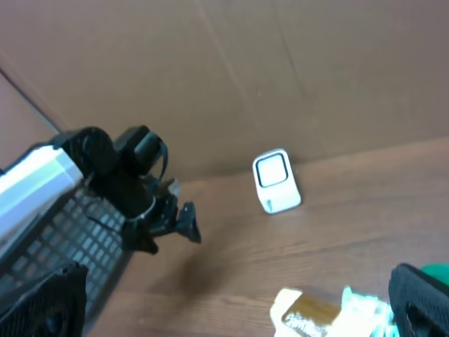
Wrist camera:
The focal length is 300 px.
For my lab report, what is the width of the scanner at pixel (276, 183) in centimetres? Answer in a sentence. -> I'd estimate 8.8 centimetres.
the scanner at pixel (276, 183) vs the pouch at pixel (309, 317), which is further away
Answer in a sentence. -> The scanner, it's more distant.
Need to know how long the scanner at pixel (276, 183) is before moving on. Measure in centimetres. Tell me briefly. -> Maybe 14.4 centimetres.
